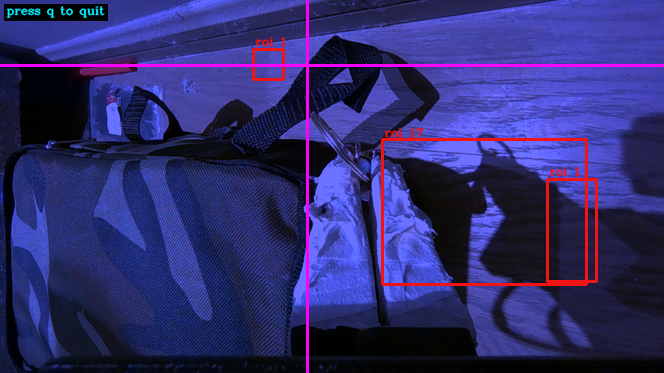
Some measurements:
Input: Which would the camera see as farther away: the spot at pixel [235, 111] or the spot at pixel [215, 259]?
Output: The spot at pixel [235, 111]
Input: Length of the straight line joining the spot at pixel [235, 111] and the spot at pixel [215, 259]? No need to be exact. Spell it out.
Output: Twenty-seven centimetres
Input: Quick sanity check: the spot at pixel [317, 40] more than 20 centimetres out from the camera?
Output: Yes
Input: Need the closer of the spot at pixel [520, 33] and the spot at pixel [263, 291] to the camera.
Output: The spot at pixel [263, 291]
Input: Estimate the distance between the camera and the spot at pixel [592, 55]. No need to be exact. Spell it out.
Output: Twenty centimetres
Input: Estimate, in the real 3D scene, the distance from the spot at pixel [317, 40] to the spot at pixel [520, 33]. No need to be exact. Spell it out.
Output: Seventeen centimetres
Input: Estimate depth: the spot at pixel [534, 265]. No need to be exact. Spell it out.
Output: Twenty-three centimetres
